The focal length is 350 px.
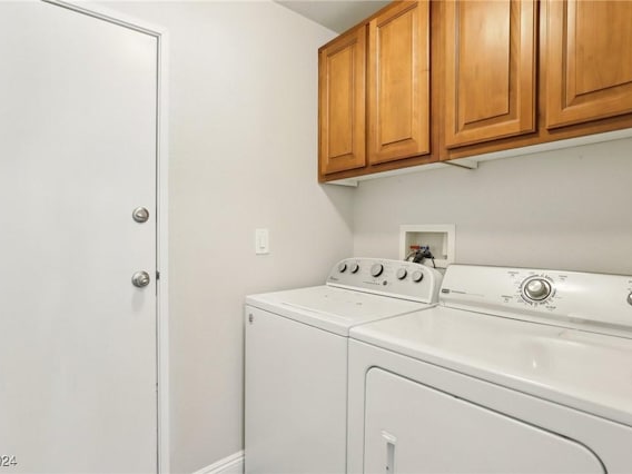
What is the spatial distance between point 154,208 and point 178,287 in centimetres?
35

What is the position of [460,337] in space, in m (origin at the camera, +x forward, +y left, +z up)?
(1.03, -0.42, -0.30)

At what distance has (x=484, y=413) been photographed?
803mm

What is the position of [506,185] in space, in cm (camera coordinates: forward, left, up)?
(149, -81, 22)

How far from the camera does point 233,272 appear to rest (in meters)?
1.63

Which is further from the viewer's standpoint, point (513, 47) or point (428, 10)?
point (428, 10)

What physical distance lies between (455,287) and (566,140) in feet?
2.12

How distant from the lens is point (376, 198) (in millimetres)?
2015

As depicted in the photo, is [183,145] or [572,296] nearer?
[572,296]

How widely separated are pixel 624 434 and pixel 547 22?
3.72ft

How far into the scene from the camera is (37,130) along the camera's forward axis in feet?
3.85

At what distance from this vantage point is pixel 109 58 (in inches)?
51.1

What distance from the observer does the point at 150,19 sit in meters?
1.38

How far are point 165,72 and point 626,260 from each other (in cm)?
186

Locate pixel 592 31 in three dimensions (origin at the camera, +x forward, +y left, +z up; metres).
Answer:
(1.02, -0.80, 0.59)

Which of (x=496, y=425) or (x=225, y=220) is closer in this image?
(x=496, y=425)

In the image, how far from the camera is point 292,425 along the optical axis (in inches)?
52.5

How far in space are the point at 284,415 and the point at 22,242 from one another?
114 cm

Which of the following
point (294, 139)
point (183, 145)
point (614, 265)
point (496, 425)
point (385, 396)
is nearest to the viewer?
point (496, 425)

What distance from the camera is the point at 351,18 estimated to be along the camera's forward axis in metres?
1.88

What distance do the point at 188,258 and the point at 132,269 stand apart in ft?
0.72

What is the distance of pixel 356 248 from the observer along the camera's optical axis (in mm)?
2138

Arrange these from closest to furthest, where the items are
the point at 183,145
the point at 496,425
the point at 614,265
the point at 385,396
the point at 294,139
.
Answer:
the point at 496,425 < the point at 385,396 < the point at 614,265 < the point at 183,145 < the point at 294,139
